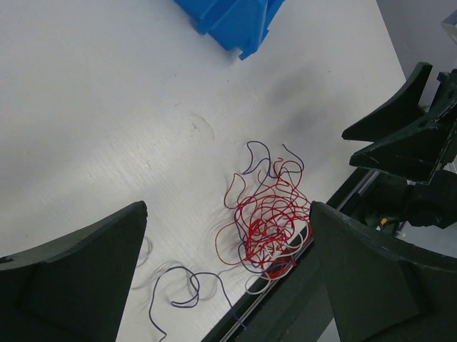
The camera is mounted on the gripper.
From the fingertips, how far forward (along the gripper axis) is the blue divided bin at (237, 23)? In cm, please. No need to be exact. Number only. 27
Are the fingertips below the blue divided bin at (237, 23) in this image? yes
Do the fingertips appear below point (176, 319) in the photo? no
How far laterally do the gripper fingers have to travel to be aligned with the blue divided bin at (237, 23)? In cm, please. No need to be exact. 1 right
